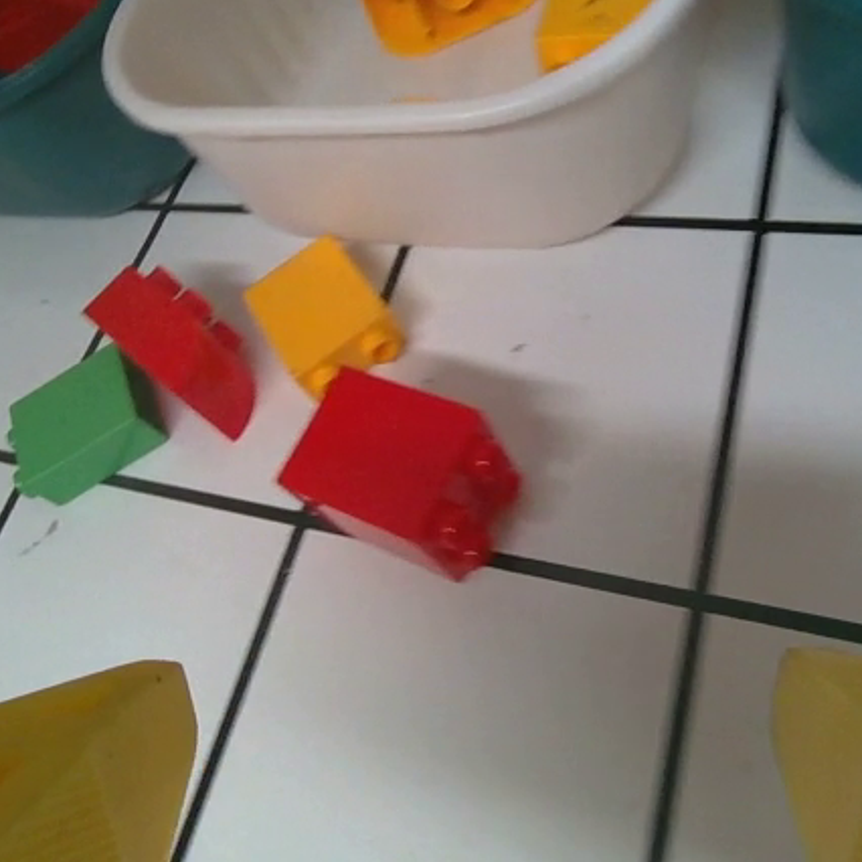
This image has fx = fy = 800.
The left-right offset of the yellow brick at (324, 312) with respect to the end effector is 40 mm left.
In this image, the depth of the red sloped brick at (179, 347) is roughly 205 mm.
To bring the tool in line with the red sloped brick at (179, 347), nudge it left.
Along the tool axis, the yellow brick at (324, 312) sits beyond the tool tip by 138 mm.
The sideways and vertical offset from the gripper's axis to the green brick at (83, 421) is 109 mm left and 32 mm down.
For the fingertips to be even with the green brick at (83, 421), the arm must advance 131 mm.
